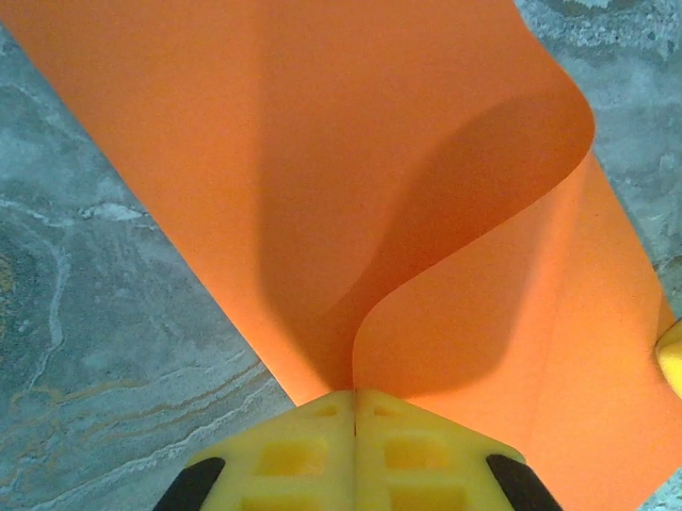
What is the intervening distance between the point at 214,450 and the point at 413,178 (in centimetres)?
6.8

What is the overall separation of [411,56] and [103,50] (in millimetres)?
63

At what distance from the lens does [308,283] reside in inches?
3.66

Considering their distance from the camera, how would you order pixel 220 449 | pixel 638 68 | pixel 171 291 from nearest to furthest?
pixel 220 449 < pixel 171 291 < pixel 638 68

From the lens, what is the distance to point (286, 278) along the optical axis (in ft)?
0.302

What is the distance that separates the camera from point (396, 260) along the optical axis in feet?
0.317

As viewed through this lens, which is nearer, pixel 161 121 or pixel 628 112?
pixel 161 121

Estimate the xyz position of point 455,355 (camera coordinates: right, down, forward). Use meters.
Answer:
(0.026, 0.023, 0.098)

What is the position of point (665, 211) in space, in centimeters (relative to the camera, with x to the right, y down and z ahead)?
(9.0, -1.3, 11.6)

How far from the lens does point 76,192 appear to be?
8.4cm

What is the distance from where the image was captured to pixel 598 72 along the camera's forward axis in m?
0.108

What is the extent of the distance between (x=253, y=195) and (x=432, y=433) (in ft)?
0.190

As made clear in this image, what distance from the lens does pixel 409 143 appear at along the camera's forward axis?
0.312 feet

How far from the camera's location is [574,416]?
0.112 metres

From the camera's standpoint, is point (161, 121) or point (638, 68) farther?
point (638, 68)

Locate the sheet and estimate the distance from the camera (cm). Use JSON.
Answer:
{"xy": [353, 159], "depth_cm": 9.2}

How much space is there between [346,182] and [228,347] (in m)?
0.045

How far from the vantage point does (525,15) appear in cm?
10.2
